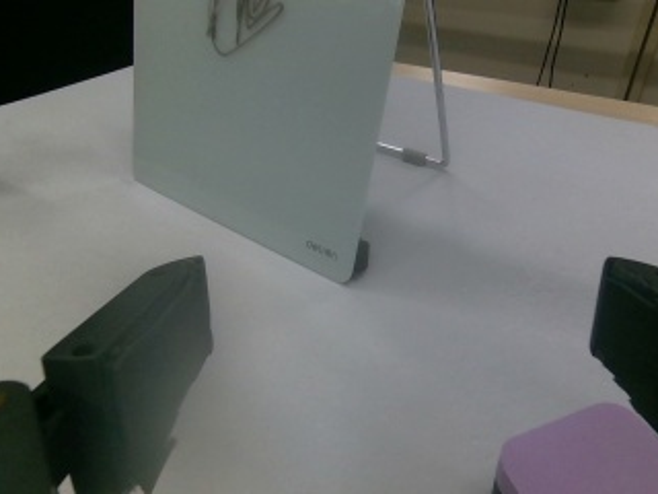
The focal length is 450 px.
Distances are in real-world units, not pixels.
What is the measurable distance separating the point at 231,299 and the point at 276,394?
6.7 centimetres

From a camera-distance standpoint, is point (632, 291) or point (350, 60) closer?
point (632, 291)

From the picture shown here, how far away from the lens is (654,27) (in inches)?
47.42

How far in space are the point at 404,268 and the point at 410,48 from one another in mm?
1478

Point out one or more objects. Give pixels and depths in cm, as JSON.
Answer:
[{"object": "purple eraser", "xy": [591, 453], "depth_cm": 13.1}]

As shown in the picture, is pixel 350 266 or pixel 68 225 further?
pixel 68 225

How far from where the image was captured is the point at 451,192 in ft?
0.99

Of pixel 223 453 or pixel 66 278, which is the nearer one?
pixel 223 453

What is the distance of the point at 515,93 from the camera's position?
1.607ft

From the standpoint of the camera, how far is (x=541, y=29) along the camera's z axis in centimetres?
135.6

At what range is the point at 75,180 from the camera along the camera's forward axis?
0.36 metres

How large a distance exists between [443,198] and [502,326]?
0.11 metres

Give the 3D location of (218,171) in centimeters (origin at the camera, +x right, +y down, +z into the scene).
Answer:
(-6.9, -4.7, 28.7)

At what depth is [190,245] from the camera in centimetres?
28.2

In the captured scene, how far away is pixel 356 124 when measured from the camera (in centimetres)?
21.4

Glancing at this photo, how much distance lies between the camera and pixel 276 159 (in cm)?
25.3

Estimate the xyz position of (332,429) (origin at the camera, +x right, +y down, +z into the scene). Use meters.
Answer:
(0.001, 0.072, 0.177)

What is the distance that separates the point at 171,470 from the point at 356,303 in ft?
0.35
